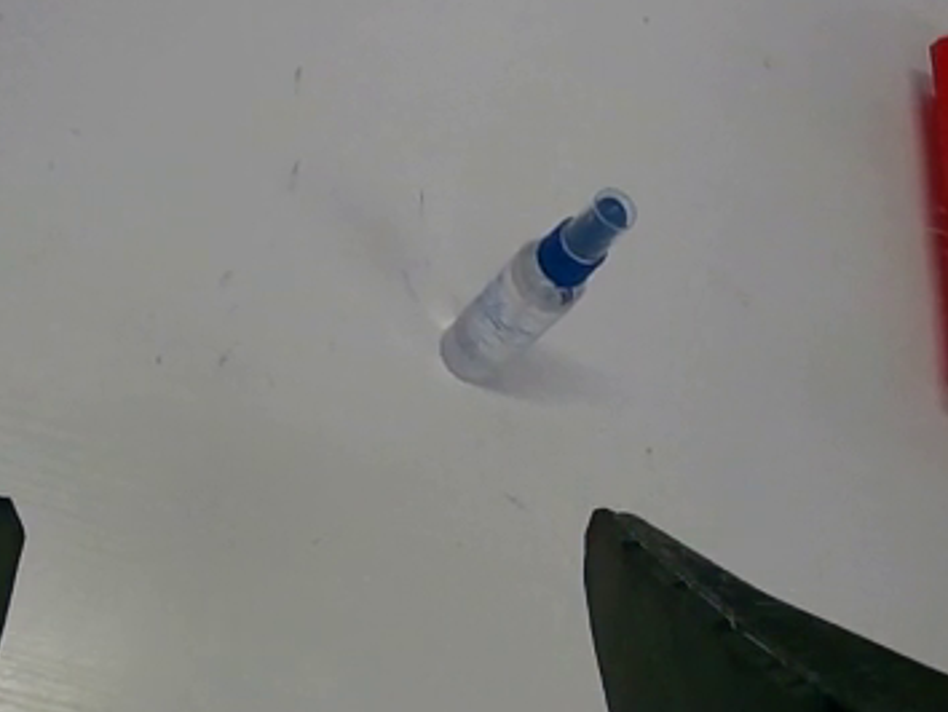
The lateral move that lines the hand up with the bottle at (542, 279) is 8.3cm right.
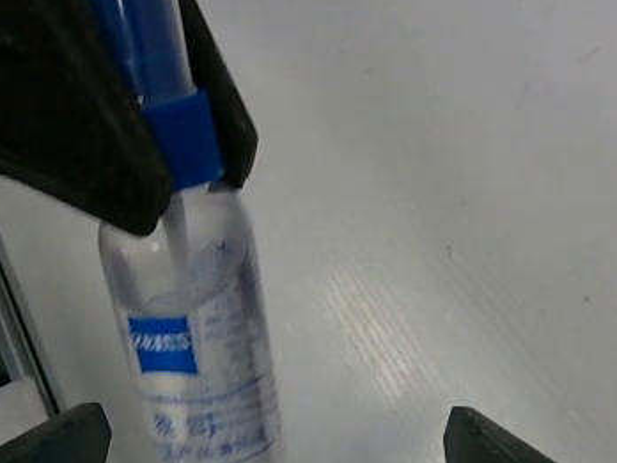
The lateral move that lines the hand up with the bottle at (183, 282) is 1.7cm left.
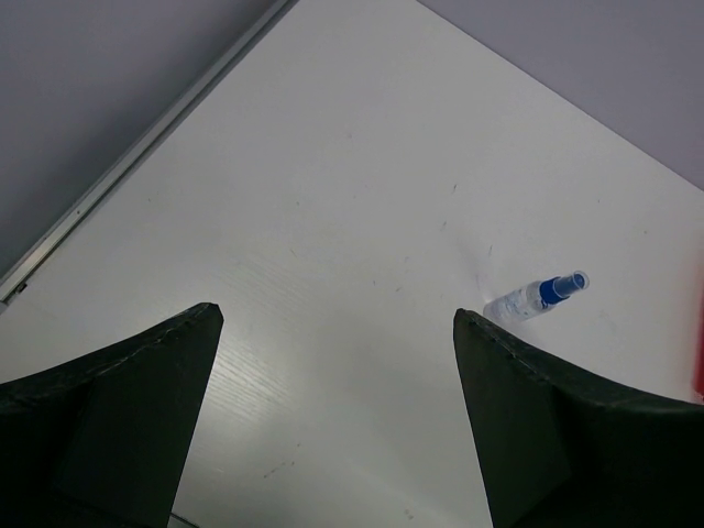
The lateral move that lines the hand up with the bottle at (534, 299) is 17.6cm right.
